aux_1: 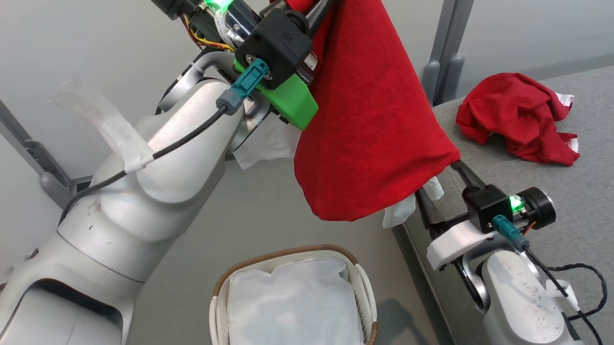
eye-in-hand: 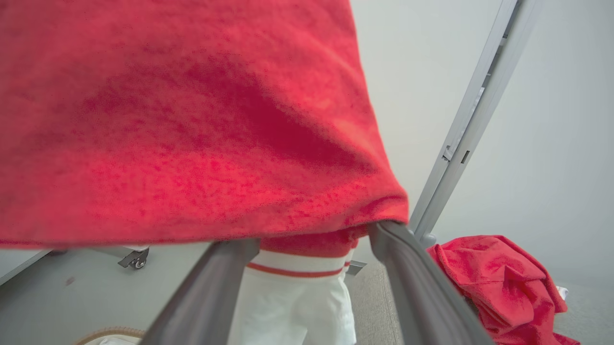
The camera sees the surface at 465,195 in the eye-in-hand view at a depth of 62.8 centimeters.
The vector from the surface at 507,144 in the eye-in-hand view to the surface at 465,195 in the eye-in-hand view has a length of 15.9 centimeters.
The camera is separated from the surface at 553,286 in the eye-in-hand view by 27.7 centimeters.
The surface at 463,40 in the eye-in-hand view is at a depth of 49.8 centimeters.
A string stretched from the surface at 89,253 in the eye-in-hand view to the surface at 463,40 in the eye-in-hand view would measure 114.6 centimeters.
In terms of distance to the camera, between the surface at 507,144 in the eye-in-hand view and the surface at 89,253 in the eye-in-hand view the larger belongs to the surface at 89,253 in the eye-in-hand view.
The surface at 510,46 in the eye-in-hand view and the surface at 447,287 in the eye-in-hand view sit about 66.6 centimeters from each other.
